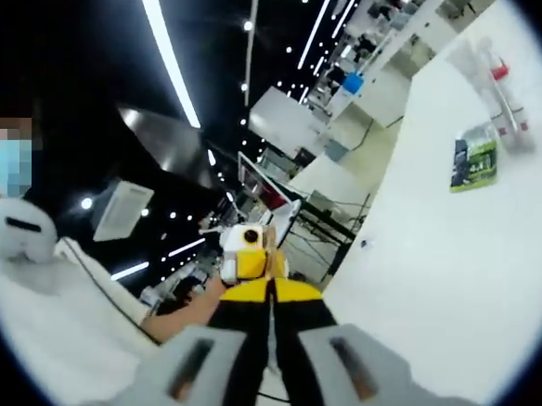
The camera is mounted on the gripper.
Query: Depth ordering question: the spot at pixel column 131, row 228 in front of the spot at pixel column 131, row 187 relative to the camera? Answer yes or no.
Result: no
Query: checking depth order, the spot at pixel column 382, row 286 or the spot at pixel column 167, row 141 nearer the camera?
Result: the spot at pixel column 382, row 286
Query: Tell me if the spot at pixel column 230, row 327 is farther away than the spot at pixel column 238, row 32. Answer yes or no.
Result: no
